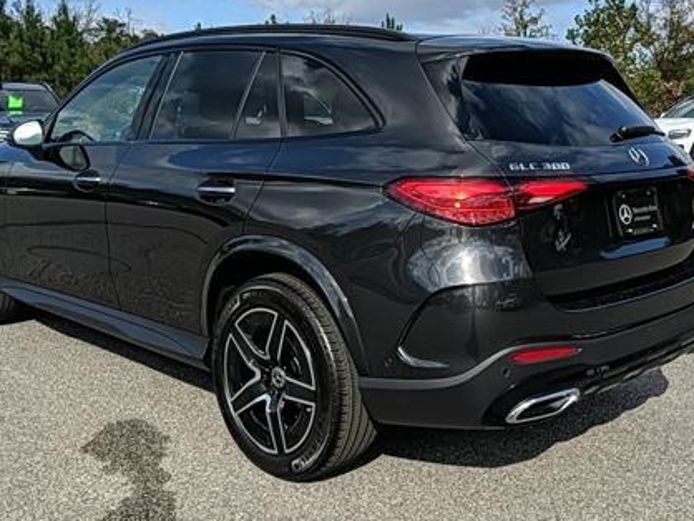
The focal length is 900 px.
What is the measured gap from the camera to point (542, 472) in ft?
11.6

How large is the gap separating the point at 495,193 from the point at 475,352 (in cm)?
52

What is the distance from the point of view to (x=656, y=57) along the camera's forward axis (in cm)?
3338

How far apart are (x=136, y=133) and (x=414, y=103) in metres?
1.62

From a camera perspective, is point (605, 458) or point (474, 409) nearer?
point (474, 409)

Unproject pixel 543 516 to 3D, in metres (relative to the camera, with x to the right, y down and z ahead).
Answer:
(0.69, 0.90, 3.19)

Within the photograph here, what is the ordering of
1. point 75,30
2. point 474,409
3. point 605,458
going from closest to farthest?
1. point 474,409
2. point 605,458
3. point 75,30

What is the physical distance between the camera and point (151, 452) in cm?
370

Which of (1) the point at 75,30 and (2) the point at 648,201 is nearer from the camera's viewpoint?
(2) the point at 648,201

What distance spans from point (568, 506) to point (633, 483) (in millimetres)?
350

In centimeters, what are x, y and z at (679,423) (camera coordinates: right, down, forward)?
(150, 73, 407)

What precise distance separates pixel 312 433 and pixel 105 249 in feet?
5.23

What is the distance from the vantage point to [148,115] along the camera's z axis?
4211 millimetres

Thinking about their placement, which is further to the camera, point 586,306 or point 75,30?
point 75,30

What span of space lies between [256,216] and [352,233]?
0.50 m

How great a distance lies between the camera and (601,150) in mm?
3279

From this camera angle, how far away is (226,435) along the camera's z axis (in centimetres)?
387

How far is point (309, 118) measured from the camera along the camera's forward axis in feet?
11.4

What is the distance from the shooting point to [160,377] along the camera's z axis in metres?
4.60

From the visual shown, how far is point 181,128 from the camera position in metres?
4.01

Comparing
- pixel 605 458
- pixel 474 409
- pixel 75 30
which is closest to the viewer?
pixel 474 409

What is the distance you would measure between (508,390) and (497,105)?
1011mm

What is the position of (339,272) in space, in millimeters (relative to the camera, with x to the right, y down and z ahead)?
(-26, 43, 3148)
